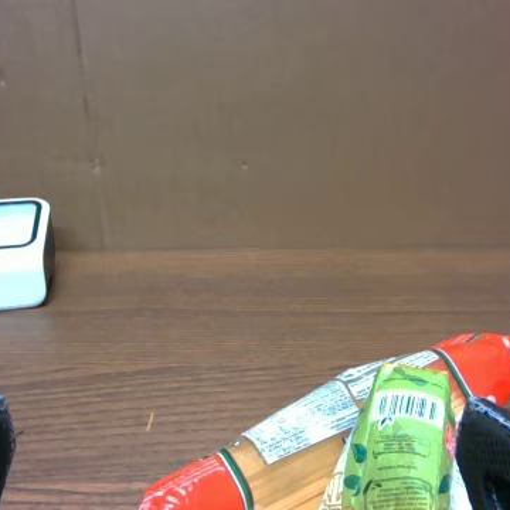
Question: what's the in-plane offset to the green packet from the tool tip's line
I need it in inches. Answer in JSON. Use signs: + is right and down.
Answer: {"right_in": 3.2, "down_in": 4.0}

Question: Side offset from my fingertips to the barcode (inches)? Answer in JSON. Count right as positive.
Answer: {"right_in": 3.4}

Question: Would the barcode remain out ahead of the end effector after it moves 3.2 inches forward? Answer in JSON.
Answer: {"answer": true}

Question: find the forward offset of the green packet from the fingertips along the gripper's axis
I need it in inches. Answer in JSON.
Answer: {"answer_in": 3.6}

